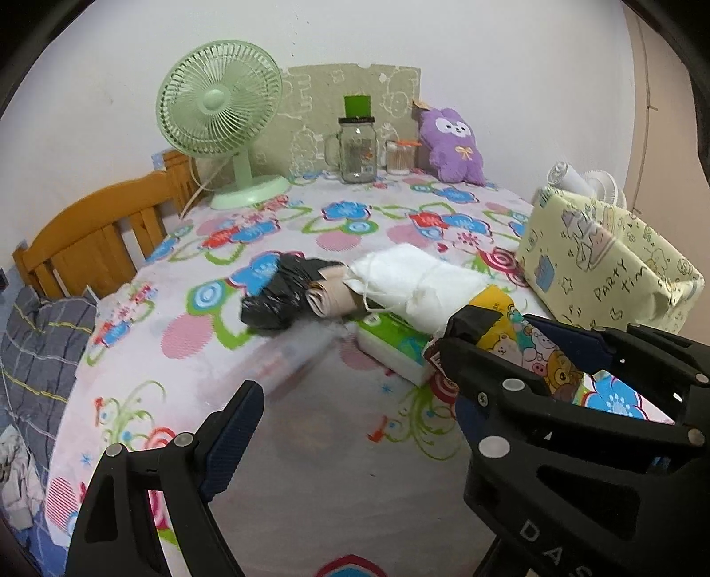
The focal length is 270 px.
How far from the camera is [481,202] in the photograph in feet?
1.414

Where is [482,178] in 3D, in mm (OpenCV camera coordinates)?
(284, -301, 526)

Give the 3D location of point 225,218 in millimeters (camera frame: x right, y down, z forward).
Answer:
(-227, -157, 412)

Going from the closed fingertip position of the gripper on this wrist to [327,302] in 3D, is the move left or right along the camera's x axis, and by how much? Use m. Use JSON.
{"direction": "left", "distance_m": 0.020}

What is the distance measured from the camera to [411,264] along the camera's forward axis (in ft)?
0.605

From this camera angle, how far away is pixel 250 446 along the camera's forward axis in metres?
0.137

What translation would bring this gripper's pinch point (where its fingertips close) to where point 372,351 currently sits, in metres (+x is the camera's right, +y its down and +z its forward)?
(0.010, -0.008, 0.048)

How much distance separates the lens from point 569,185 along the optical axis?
0.539 meters

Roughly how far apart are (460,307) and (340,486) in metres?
0.116

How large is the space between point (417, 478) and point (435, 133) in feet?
2.073

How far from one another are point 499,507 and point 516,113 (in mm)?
909

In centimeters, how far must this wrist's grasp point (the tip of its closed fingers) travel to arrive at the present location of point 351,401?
3.7

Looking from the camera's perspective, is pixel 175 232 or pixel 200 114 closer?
pixel 200 114

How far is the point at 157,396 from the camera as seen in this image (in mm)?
157

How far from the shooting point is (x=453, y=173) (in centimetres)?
51.0

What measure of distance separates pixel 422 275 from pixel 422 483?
12.5 centimetres

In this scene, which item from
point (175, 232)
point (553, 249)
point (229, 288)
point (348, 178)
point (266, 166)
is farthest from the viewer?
point (266, 166)

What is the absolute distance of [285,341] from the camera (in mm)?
174

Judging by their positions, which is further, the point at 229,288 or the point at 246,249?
the point at 246,249

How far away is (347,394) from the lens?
0.165 meters

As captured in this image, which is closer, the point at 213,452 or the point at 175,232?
the point at 213,452

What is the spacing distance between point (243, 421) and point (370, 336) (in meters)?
0.101

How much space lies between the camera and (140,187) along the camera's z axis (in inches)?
18.55

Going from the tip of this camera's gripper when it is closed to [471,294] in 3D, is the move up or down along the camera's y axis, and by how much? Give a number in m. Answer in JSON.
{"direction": "up", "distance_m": 0.044}

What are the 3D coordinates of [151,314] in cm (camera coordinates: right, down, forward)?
(-21.8, 0.4, 22.9)

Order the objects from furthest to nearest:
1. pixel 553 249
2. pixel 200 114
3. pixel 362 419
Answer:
pixel 200 114 > pixel 553 249 > pixel 362 419

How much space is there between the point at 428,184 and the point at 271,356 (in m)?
0.491
